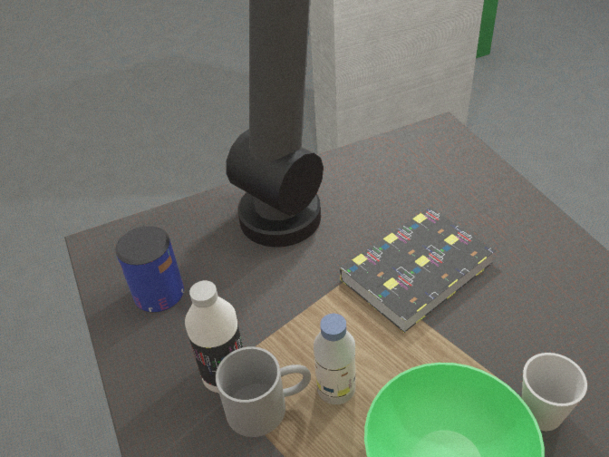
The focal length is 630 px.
(1) What's the distance between the cup @ (552,386) and the bottle @ (211,330)? Roughly is fine.
Solution: 42 cm
(2) How long would a straight line from the book @ (416,267) to the mug @ (251,383) be? Roughly is fine.
Solution: 29 cm
(3) How far away does the bottle @ (211,330) sit from the point where this was shot? Roughly is fine.
Solution: 73 cm
(4) Distance from camera: which is greater, the cup @ (552,386) or the book @ (416,267)?
Solution: the book
